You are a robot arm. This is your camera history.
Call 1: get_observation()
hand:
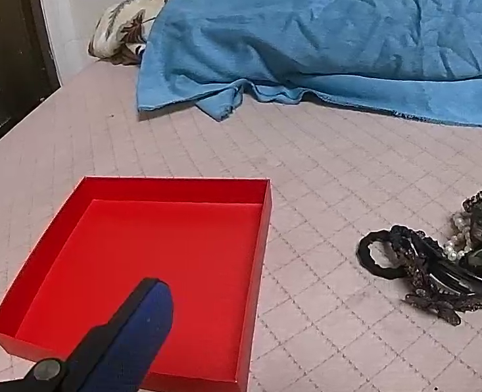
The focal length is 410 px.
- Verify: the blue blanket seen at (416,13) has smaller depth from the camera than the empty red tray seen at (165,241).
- Nope.
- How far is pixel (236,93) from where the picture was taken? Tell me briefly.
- Estimated at 65.3 centimeters.
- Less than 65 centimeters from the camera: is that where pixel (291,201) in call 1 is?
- Yep.
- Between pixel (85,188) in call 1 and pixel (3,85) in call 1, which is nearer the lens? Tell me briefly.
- That would be pixel (85,188) in call 1.
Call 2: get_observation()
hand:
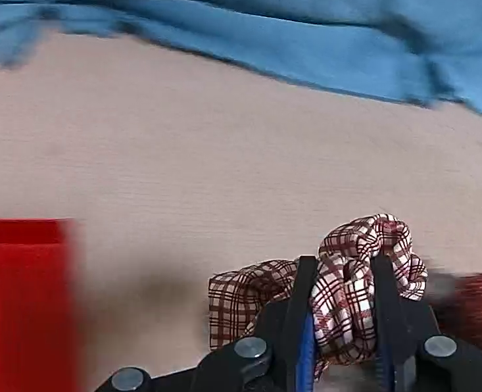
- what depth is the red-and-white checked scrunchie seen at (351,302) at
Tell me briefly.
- About 10.3 centimeters.
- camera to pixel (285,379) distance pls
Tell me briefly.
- About 7.8 centimeters.
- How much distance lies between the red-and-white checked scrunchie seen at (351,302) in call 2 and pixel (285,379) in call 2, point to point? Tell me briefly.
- ~3.4 centimeters
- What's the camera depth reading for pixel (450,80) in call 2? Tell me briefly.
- Roughly 47.5 centimeters.
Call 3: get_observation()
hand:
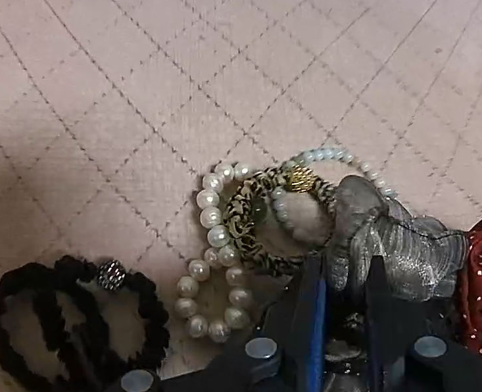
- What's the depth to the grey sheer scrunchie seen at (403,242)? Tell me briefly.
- Roughly 11.9 centimeters.
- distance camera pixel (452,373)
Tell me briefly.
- I'd say 6.5 centimeters.
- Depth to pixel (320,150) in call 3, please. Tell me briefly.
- Looks like 20.6 centimeters.
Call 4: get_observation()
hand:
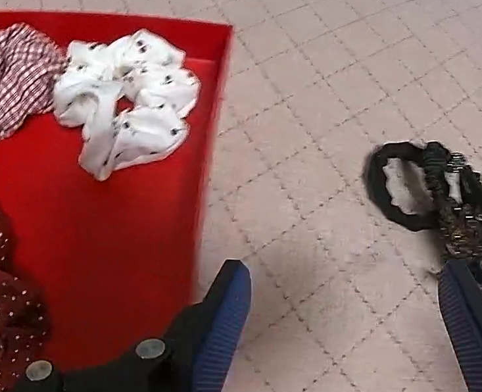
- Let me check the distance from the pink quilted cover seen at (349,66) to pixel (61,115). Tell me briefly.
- Estimated: 19.5 centimeters.
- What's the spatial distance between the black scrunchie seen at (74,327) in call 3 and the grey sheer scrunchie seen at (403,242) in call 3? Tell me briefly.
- Best guess: 13.5 centimeters.
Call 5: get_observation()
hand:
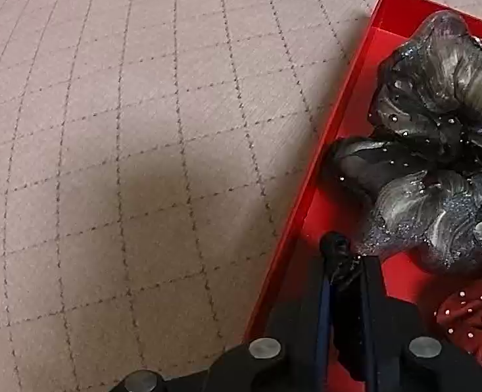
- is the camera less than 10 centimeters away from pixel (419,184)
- Nope.
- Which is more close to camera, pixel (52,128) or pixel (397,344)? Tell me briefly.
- Going with pixel (397,344).
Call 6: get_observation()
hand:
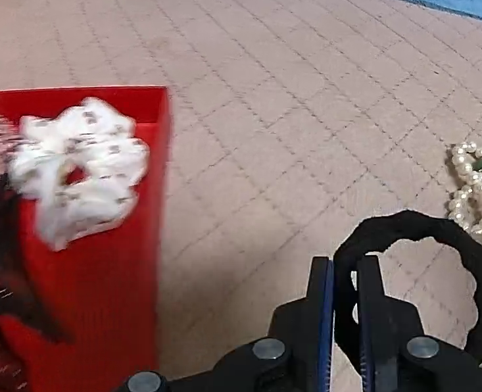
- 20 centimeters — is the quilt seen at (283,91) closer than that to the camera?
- Nope.
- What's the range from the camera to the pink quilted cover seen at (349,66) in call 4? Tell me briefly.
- It's 27.0 centimeters away.
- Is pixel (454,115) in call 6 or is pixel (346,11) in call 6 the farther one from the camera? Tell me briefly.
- Pixel (346,11) in call 6, by depth.
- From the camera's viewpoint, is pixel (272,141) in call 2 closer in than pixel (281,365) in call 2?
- Nope.
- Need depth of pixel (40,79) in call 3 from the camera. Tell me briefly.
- Somewhere near 19.3 centimeters.
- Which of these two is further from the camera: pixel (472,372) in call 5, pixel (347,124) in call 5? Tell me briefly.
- I think pixel (347,124) in call 5.
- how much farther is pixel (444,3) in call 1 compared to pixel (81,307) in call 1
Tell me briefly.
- Roughly 14.6 centimeters farther from the camera.
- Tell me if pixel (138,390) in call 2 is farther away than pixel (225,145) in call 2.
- Nope.
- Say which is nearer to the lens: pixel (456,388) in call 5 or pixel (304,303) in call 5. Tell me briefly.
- Pretty sure it's pixel (456,388) in call 5.
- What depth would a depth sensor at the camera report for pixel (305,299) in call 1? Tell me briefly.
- It's 34.6 centimeters away.
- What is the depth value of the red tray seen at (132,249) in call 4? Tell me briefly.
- It's about 20.2 centimeters away.
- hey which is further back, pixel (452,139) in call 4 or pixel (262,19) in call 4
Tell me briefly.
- My answer is pixel (262,19) in call 4.
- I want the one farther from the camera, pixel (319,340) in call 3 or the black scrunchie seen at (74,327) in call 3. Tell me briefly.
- It's the black scrunchie seen at (74,327) in call 3.
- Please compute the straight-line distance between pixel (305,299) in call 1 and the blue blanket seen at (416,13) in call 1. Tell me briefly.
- approx 45.9 centimeters
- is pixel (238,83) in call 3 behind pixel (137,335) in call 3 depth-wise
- Yep.
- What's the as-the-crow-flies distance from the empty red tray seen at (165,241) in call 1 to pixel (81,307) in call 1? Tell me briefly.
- Around 11.6 centimeters.
